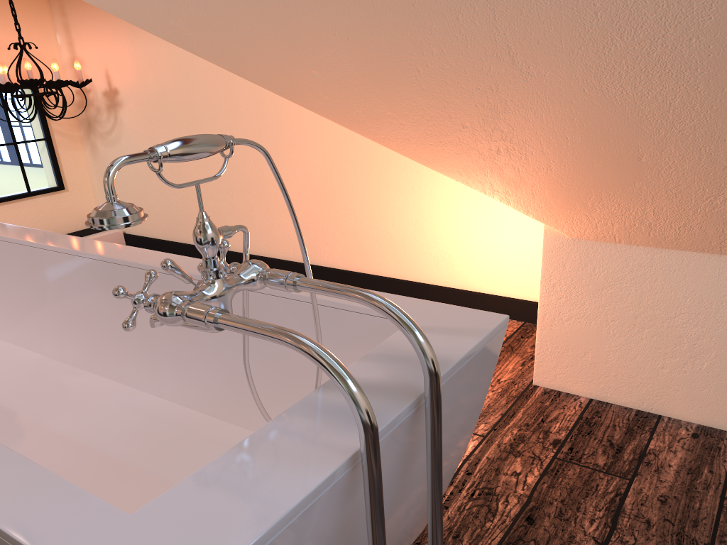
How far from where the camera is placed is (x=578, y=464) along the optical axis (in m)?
1.80

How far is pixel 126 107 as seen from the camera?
12.2 feet

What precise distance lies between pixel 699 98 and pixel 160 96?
2.94 m

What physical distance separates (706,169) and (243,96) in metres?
2.33

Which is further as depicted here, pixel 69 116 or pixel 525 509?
pixel 69 116

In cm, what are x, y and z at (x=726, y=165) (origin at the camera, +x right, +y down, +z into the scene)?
(83, -30, 144)

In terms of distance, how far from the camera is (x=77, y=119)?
4005mm

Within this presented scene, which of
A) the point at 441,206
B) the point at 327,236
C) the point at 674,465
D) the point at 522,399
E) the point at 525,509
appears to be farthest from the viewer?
the point at 327,236

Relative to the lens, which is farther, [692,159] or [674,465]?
[674,465]

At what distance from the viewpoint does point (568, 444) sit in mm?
1883

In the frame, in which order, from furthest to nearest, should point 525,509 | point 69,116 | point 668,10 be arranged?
point 69,116 > point 525,509 > point 668,10

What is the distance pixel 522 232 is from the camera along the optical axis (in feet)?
8.54

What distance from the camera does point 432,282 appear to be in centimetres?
295

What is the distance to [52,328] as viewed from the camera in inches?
75.0

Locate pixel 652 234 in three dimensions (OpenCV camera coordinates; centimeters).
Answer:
(81, -18, 176)

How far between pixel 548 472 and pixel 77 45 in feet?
11.8

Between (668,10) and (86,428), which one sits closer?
(668,10)

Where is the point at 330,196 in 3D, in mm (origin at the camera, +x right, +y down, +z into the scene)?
(-163, -500, 3097)

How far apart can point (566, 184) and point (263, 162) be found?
1918 mm

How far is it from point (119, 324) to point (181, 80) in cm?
211

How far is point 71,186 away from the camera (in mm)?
4048

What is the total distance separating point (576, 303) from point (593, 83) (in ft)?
2.63

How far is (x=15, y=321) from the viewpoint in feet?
6.62
